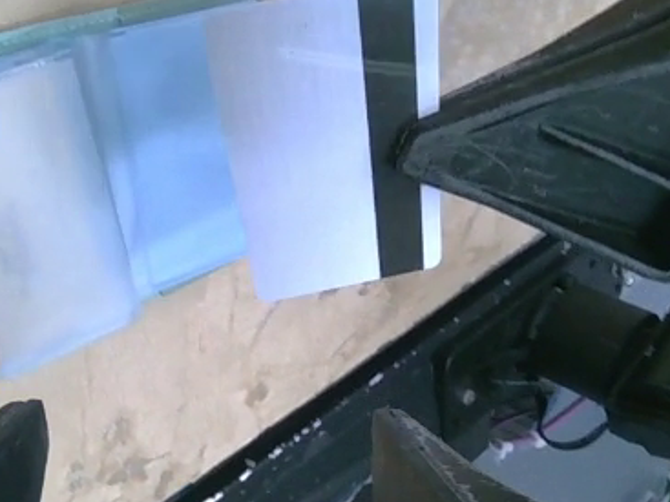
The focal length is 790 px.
depth reading for the point at (592,278) - 54 centimeters
depth reading for the point at (269,371) - 35 centimeters
depth reading for the point at (490,97) - 20 centimeters
depth reading for the point at (293,406) - 38 centimeters
depth reading for the point at (241,404) - 35 centimeters
